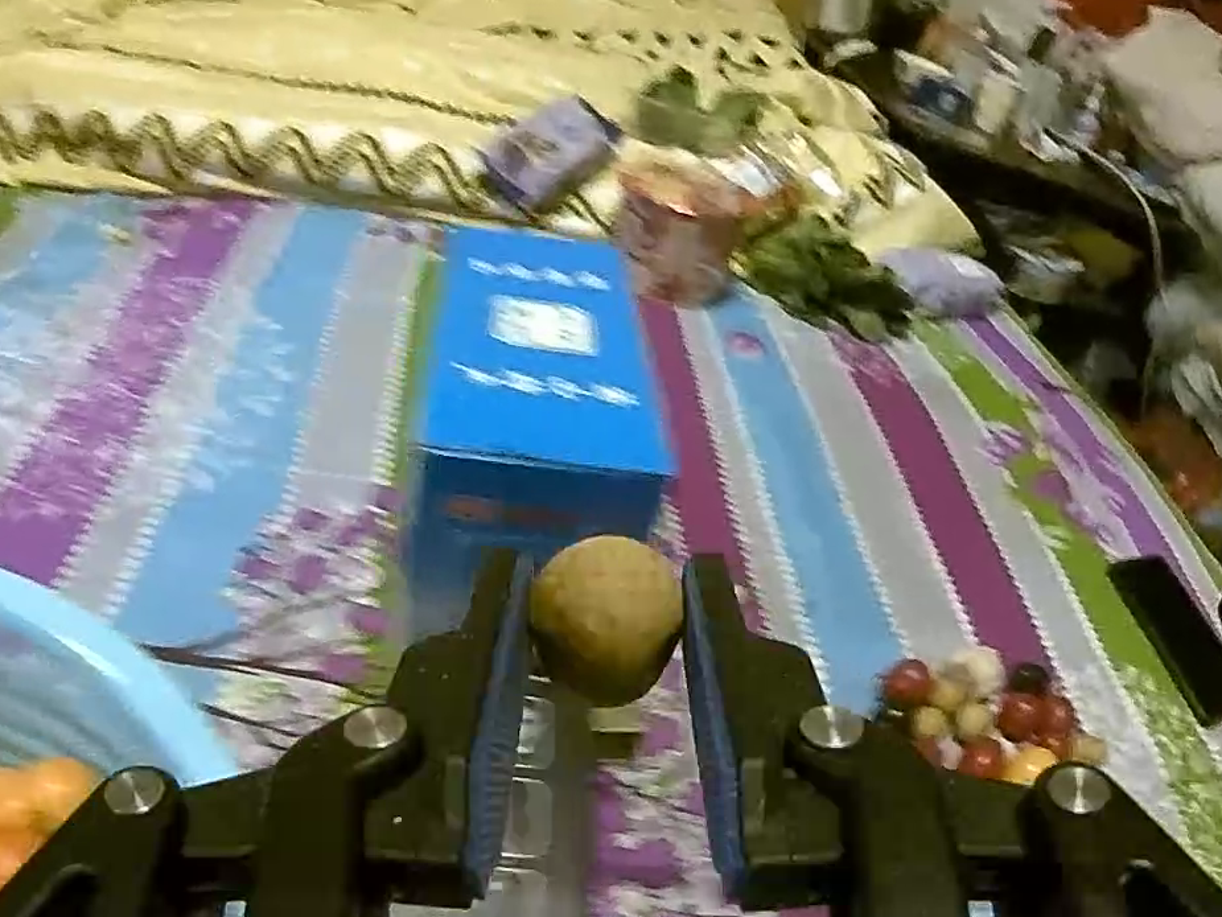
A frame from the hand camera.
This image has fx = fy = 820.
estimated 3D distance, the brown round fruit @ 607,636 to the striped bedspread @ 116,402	50 centimetres
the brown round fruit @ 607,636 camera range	11 centimetres
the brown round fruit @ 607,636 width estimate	2 centimetres
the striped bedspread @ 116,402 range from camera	48 centimetres
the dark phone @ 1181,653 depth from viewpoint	47 centimetres
